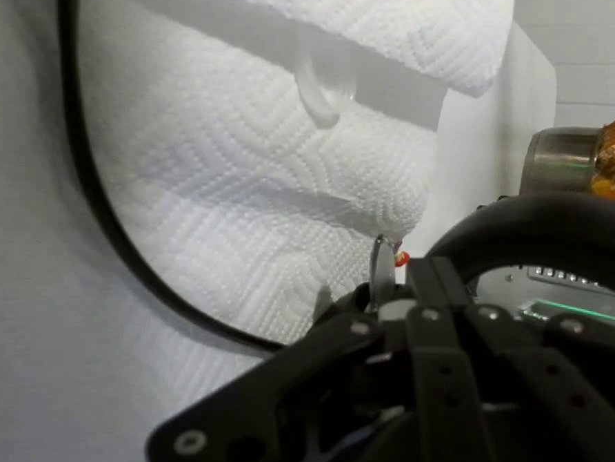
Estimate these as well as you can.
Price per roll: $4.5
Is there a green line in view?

Yes, at the right.

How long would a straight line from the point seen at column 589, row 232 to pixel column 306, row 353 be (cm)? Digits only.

10.0

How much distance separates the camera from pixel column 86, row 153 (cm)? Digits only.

13.7

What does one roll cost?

$4.5

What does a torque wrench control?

How tightly a bolt is turned

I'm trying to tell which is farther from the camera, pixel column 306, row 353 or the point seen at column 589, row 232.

point seen at column 589, row 232

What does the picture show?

A black mechanical gripper is next to white, textured paper towels, with a dark cable curving across a pale surface.

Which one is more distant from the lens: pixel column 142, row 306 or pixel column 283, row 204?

pixel column 283, row 204

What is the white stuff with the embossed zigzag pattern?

It looks like paper towel.

